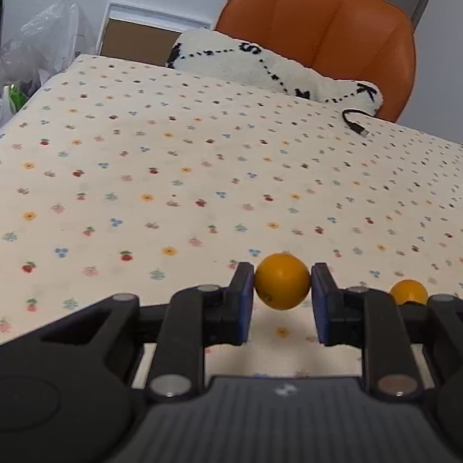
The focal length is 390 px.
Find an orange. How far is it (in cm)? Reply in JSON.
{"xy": [282, 277], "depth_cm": 14.7}
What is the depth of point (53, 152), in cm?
24.7
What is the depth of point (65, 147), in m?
0.256
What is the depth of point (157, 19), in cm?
146.9
